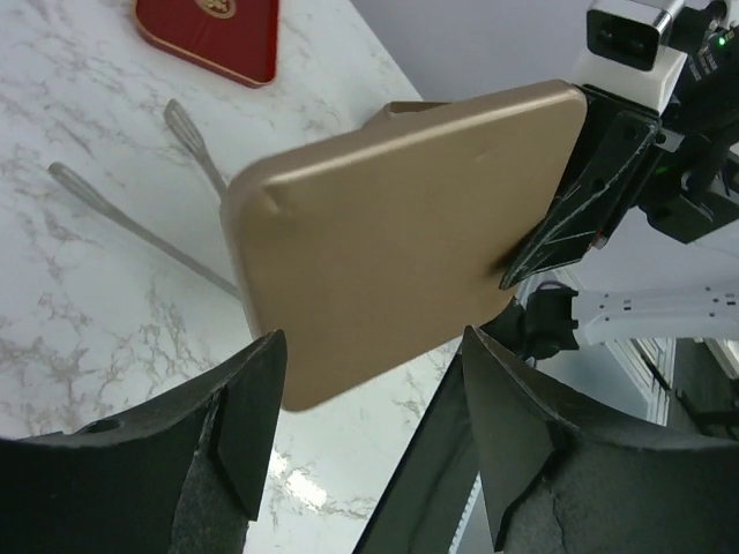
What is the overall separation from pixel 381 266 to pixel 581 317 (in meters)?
0.445

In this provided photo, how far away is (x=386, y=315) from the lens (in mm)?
263

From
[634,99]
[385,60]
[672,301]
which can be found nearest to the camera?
[634,99]

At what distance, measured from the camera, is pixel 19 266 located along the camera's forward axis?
1.219 ft

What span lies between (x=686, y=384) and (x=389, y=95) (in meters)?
3.153

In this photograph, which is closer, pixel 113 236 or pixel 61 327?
pixel 61 327

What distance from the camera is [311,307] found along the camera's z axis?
225 millimetres

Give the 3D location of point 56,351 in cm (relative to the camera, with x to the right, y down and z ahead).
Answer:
(-26.6, 6.0, 37.1)

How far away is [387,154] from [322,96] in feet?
1.680

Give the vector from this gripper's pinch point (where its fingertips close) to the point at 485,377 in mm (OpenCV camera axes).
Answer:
(28, 5, -40)

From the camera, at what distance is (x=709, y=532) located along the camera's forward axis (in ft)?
0.134

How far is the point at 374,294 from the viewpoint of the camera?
0.797 feet

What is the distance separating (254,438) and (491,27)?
78.2cm

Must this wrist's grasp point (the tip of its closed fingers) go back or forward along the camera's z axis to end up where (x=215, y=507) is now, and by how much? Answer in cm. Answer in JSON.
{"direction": "back", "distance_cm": 6.7}

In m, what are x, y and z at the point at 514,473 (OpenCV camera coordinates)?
(0.027, 0.038, 0.087)

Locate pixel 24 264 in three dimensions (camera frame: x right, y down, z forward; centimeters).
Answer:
(-29.4, -1.2, 37.4)

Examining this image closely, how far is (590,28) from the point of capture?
0.257 meters

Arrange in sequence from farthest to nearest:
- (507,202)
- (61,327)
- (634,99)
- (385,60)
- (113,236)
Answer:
(385,60) > (113,236) > (61,327) > (634,99) > (507,202)

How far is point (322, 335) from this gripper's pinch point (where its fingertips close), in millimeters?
100

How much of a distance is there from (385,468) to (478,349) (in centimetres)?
46.3

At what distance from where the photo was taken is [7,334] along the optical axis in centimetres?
35.5

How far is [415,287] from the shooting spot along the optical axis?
25.8cm

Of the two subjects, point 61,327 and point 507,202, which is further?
point 61,327

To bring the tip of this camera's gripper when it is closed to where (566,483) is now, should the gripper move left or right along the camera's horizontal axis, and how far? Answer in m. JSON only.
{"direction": "right", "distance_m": 0.028}

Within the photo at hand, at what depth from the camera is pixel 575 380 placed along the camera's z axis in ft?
2.748

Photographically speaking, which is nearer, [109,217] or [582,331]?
[109,217]
